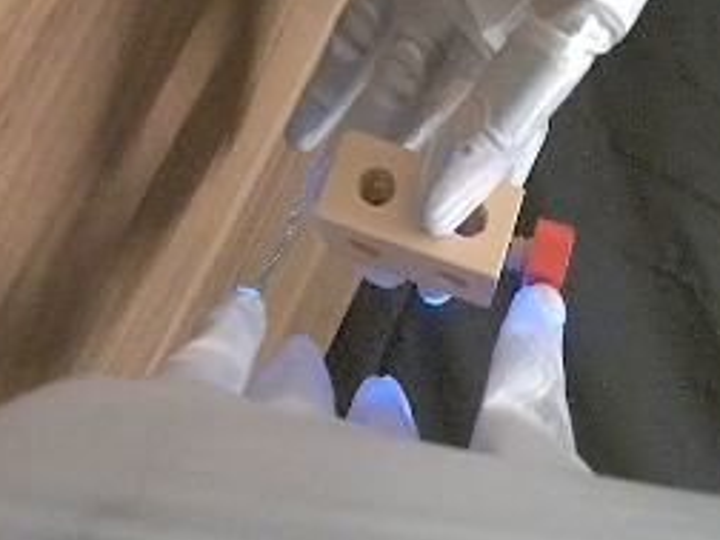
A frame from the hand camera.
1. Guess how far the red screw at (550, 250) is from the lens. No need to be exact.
19cm
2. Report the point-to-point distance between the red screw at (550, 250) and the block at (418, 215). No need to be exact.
4cm
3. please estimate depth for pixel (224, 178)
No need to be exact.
33cm
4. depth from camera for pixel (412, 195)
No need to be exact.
20cm
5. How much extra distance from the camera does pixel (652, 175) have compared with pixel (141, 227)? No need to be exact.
39cm
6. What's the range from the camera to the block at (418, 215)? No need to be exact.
20cm
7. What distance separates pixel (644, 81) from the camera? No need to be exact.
70cm
